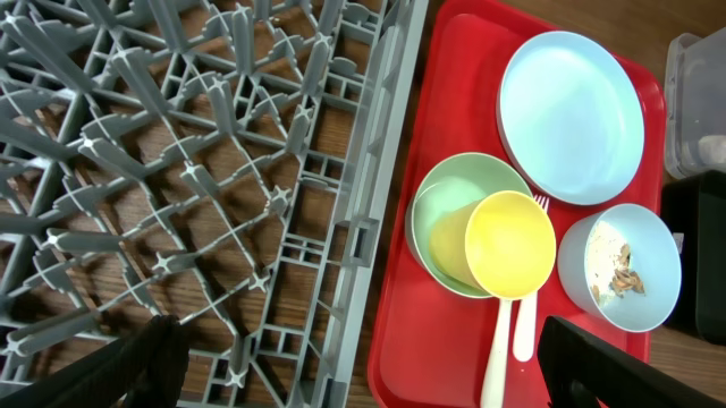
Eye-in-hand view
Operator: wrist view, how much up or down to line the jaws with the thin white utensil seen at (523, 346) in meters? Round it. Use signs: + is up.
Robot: -0.20
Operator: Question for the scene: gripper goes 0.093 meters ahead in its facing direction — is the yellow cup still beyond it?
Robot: yes
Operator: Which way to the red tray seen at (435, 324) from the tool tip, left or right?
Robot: right
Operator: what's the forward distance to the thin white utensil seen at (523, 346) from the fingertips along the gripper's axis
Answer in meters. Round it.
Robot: 0.18
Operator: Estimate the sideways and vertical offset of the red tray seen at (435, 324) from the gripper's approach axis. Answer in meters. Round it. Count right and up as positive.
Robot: 0.06, -0.17
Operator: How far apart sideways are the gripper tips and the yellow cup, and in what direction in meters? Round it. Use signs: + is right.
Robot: 0.11
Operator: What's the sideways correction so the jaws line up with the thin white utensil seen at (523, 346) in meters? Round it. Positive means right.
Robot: 0.15
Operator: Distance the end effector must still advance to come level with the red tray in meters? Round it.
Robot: 0.18
